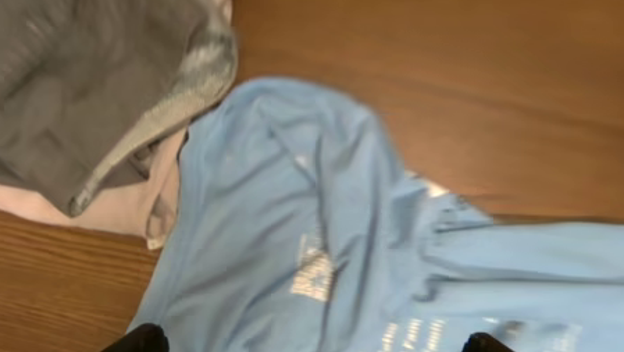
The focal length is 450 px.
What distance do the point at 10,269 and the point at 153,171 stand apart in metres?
0.168

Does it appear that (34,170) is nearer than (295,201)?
Yes

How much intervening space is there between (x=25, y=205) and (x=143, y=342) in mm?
363

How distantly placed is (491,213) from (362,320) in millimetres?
162

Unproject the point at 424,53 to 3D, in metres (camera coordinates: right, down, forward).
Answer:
(0.111, -0.120, 0.447)

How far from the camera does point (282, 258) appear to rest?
0.419 meters

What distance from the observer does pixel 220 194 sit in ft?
1.377

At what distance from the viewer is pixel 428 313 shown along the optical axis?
16.62 inches

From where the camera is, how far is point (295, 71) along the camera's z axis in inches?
17.20

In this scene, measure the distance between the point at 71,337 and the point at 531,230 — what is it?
44.1 centimetres

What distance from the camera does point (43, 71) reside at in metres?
0.342

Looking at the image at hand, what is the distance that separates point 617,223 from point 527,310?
0.128 metres

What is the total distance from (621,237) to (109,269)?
1.621ft

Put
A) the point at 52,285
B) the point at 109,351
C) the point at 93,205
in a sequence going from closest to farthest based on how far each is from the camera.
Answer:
the point at 109,351 < the point at 93,205 < the point at 52,285

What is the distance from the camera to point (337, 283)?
1.376 feet

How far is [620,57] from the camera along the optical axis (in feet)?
1.505

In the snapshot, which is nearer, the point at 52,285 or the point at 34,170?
the point at 34,170

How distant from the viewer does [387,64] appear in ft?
1.455

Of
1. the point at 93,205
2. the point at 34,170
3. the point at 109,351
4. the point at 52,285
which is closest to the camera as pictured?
the point at 109,351

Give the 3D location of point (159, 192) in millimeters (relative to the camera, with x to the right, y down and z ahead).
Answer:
(-126, 14, 375)

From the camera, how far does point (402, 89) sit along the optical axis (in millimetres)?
442

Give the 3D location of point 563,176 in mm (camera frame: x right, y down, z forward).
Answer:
(250, 0, 443)
